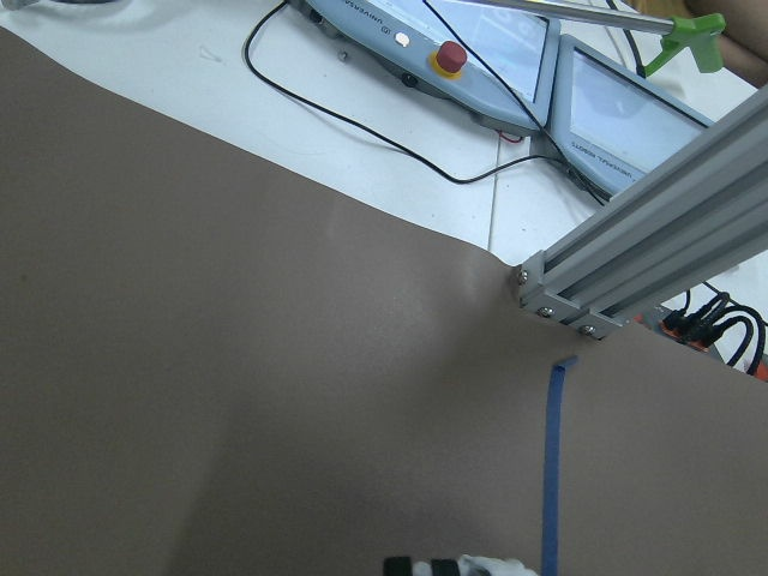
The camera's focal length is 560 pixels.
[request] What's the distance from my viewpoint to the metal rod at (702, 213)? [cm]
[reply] 25.6
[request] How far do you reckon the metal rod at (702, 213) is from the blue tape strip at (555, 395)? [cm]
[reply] 13.1
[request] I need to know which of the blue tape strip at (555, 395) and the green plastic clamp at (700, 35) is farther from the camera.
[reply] green plastic clamp
